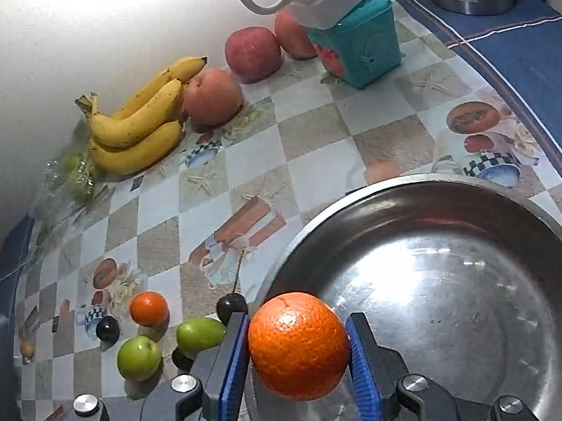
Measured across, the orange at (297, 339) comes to 0.033 metres.
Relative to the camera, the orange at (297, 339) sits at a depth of 0.101 metres.
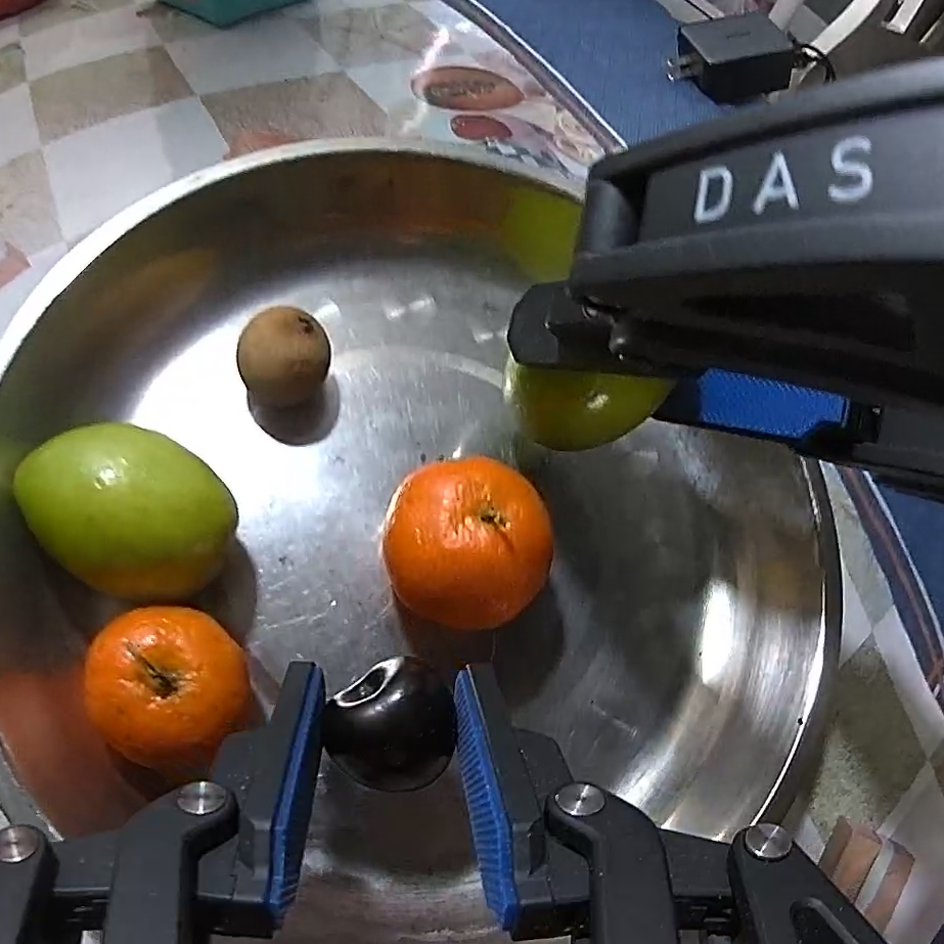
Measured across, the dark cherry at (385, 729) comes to 0.026 metres.
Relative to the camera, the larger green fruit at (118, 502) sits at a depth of 0.124 metres.
